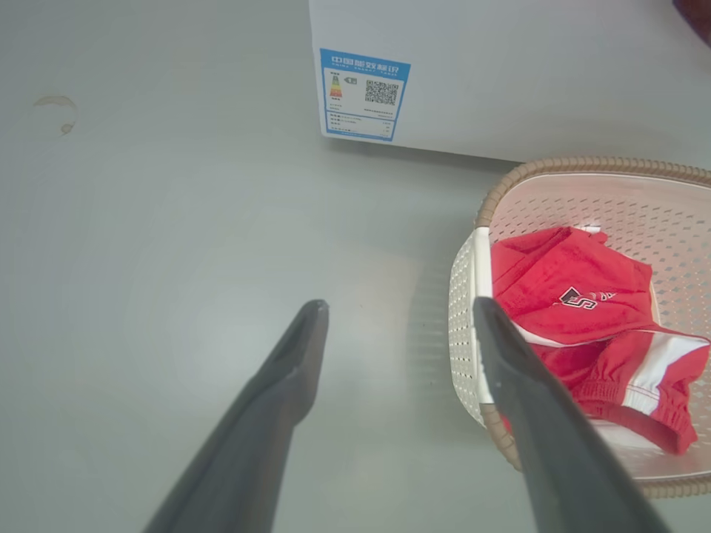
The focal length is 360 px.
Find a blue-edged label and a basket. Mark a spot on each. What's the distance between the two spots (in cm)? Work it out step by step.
Blue-edged label: pixel (362, 80), depth ≈ 28.7 cm
Basket: pixel (684, 217), depth ≈ 33.7 cm
Offset across the image ≈ 31.6 cm
Depth offset = 33.7 - 28.7 = 5.0 cm
Distance = √(offset across the image² + depth offset²) = √(31.6² + 5.0²) = 32.0 cm
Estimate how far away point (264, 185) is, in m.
0.379
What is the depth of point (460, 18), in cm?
22.4
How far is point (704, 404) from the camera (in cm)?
34.2
